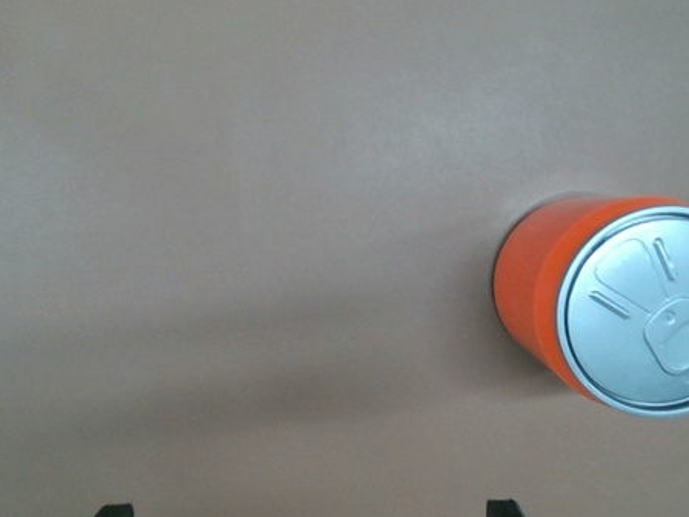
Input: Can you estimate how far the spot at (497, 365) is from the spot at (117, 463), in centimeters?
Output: About 45.8cm.
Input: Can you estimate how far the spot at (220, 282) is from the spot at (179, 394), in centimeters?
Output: About 14.1cm.
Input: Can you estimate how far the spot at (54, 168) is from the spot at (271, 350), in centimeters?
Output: About 31.2cm.
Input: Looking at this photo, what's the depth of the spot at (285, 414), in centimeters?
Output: About 67.6cm.
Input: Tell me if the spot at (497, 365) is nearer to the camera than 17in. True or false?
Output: False.
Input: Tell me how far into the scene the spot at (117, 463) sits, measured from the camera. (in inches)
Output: About 27.2in.
